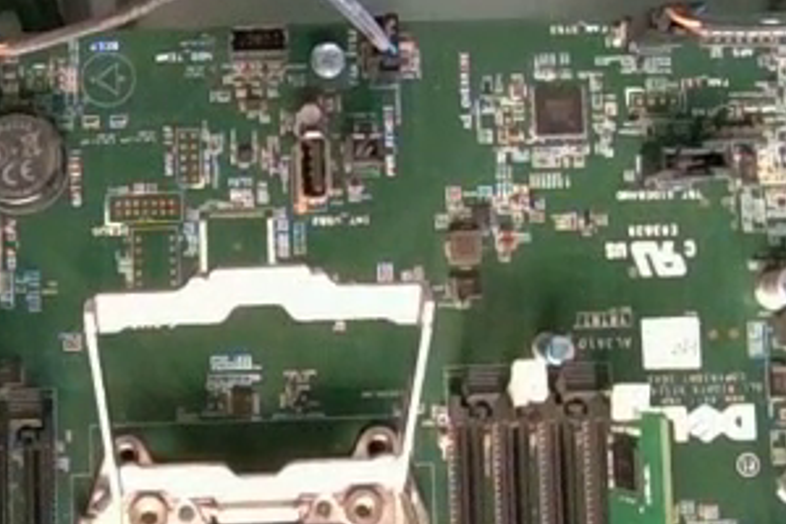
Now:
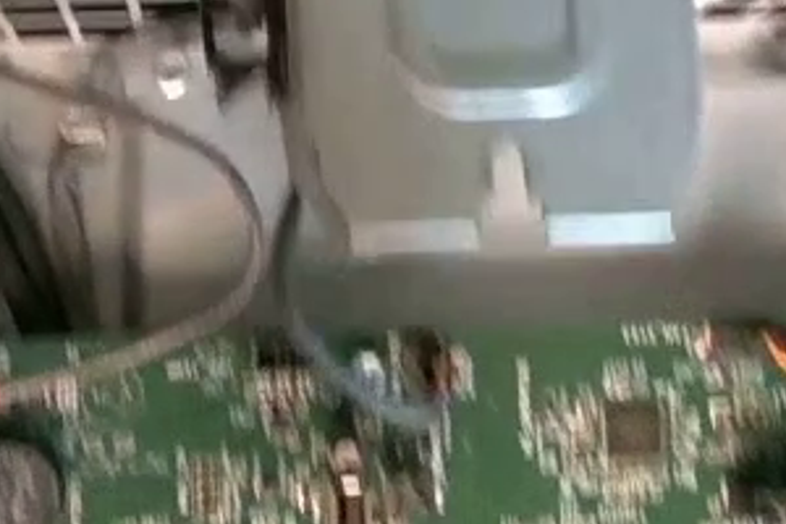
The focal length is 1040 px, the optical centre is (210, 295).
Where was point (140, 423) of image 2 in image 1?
[131, 102]
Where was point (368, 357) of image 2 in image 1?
[329, 45]
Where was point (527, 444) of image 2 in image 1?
[467, 118]
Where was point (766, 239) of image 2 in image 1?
out of view
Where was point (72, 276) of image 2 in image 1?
out of view
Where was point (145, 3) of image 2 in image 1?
out of view
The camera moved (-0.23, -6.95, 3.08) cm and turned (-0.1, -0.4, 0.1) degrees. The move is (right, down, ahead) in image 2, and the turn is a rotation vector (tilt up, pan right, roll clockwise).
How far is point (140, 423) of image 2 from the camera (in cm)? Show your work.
In image 1: (131, 102)
Lens distortion: small
Corrected for the turn = (131, 102) rotated by (0.1, 0.4, -0.1) degrees = (138, 100)
Disparity in y = 100 - 423 = -323 px
Pixels from centre = 100 - 295 = -195 px
Depth = (focal length * move down - pixels from centre * move ahead) / disparity = (1040 * (-6.95) - (-195) * 3.08) / (-323) = (-7228 - (-600.6)) / (-323) = -6627.4 / (-323) = 20.5 cm
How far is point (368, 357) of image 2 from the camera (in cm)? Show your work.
In image 1: (329, 45)
Lens distortion: small
Corrected for the turn = (329, 45) rotated by (0.1, 0.4, -0.1) degrees = (336, 43)
Disparity in y = 43 - 357 = -314 px
Pixels from centre = 43 - 295 = -252 px
Depth = (focal length * move down - pixels from centre * move ahead) / disparity = (1040 * (-6.95) - (-252) * 3.08) / (-314) = (-7228 - (-776.16)) / (-314) = -6451.84 / (-314) = 20.5 cm
